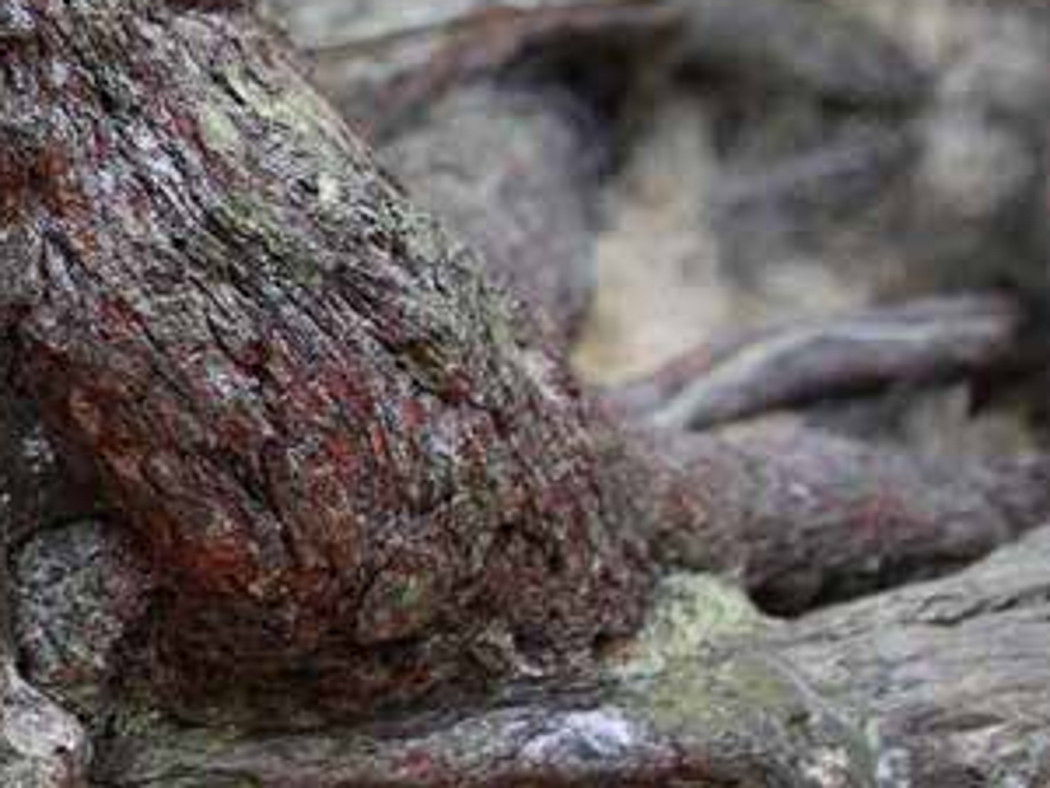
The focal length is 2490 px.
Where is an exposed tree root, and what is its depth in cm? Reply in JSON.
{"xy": [827, 362], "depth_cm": 120.4}
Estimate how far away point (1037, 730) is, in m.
0.895
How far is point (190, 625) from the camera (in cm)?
79.7
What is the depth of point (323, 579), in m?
0.786
